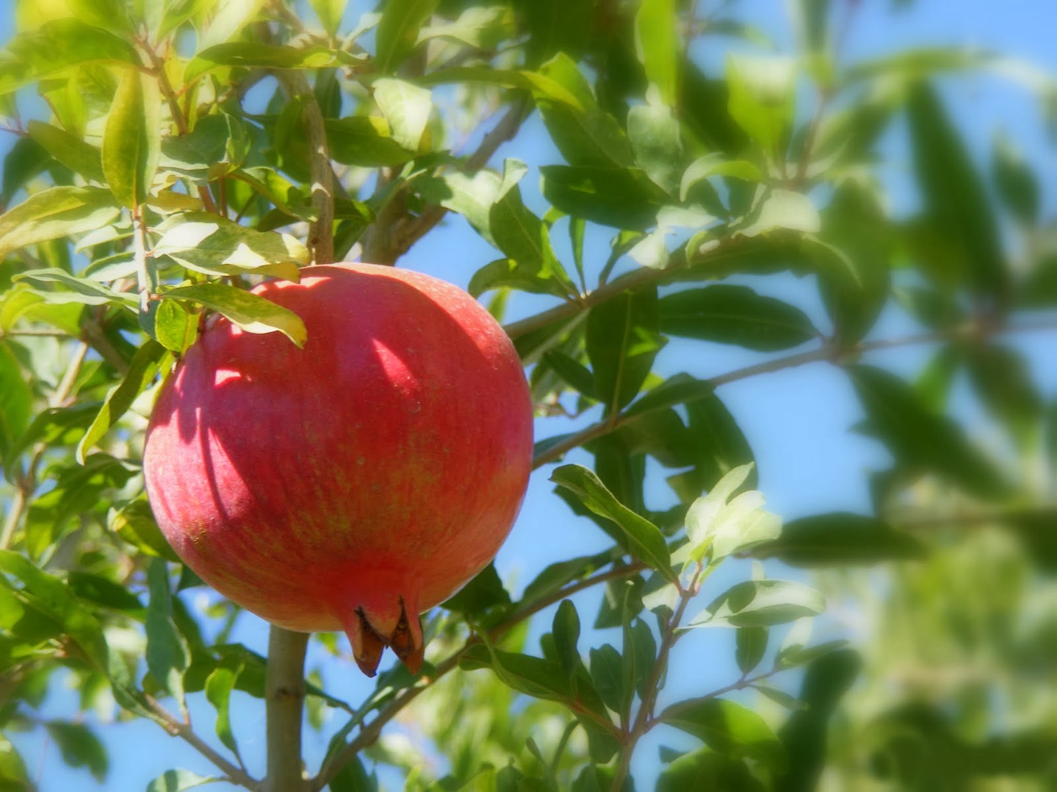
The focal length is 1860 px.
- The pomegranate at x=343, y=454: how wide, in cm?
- Approximately 8.8 centimeters.
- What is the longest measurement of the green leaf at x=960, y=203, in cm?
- Approximately 5.3 centimeters.
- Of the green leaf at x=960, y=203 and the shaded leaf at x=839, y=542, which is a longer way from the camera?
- The shaded leaf.
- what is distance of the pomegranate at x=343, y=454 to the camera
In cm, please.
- Approximately 44.6 centimeters.
